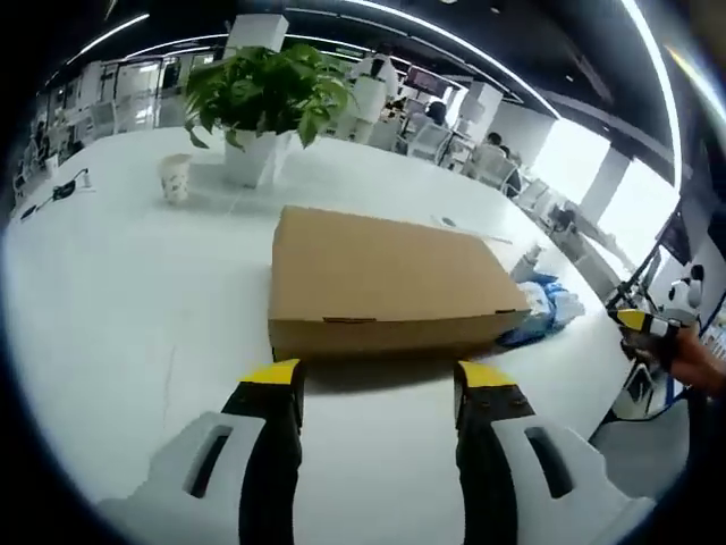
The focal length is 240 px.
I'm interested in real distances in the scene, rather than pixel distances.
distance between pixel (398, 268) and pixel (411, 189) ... 53.1 centimetres.
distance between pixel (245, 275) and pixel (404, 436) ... 26.5 centimetres.
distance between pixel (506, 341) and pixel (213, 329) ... 38.3 centimetres.
